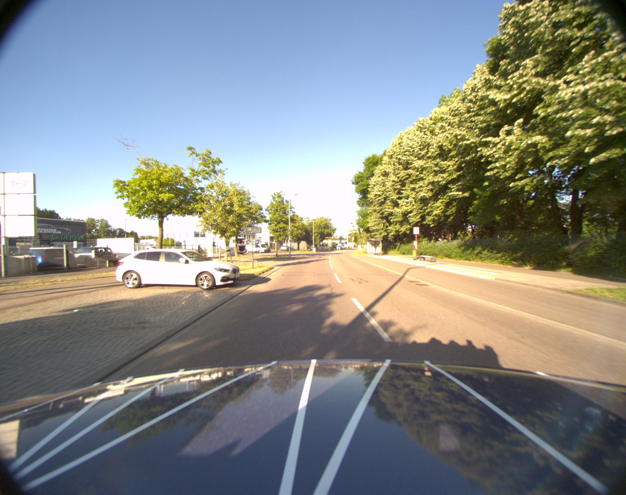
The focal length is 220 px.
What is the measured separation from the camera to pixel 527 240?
45.2 feet

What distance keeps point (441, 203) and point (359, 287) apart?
17782mm

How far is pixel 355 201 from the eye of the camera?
4690 cm

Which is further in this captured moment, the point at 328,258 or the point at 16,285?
the point at 328,258

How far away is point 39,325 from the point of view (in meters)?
4.71

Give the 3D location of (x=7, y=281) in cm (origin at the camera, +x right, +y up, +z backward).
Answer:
(-1373, -142, -984)

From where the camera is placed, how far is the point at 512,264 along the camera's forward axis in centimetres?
1355

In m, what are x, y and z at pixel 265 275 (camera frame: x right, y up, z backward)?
(-2.87, -1.51, -12.85)

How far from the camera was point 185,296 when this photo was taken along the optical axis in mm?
7373

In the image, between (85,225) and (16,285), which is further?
(85,225)

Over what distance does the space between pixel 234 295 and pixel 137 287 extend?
11.4 feet

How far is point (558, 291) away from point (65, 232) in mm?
81276

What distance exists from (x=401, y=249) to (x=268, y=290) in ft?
88.2

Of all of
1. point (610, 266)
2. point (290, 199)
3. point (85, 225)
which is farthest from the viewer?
point (85, 225)

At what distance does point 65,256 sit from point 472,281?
2130 centimetres

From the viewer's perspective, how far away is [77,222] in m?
54.5

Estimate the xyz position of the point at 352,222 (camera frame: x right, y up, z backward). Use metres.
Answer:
(7.27, 5.09, -41.19)

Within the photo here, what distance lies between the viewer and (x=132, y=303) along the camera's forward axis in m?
6.52

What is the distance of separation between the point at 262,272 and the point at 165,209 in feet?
27.0

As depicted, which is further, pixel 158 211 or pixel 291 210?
pixel 291 210

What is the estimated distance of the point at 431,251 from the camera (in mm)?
22995

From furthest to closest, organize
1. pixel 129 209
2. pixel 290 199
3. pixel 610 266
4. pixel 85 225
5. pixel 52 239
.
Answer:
pixel 85 225
pixel 52 239
pixel 290 199
pixel 129 209
pixel 610 266

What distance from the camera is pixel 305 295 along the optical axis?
7.71 metres
